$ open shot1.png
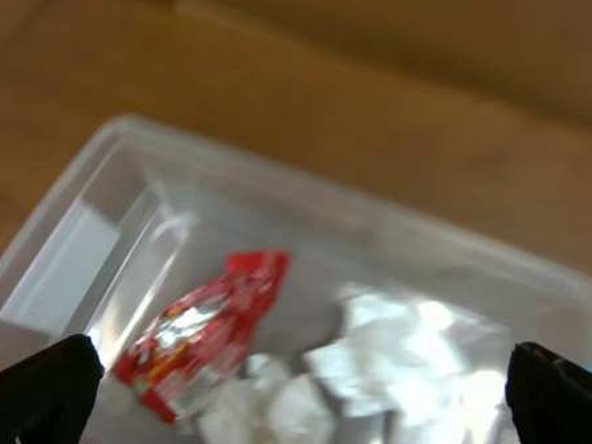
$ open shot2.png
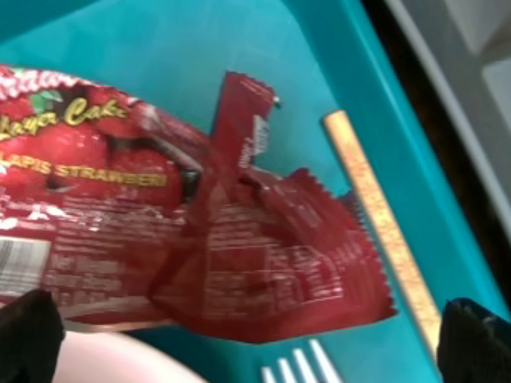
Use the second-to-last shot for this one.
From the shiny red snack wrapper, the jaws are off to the right as seen in the photo.
